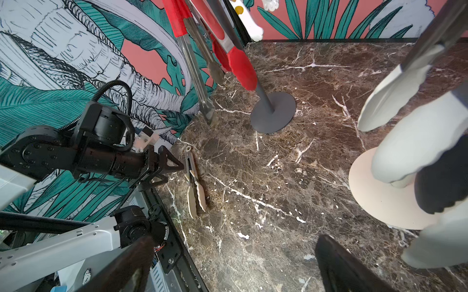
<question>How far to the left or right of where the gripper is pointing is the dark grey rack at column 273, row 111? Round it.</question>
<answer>12 centimetres right</answer>
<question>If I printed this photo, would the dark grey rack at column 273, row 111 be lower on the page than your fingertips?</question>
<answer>no</answer>
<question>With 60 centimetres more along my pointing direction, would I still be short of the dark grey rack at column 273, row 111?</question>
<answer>no</answer>
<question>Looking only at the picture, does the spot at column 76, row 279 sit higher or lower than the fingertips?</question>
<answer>lower</answer>
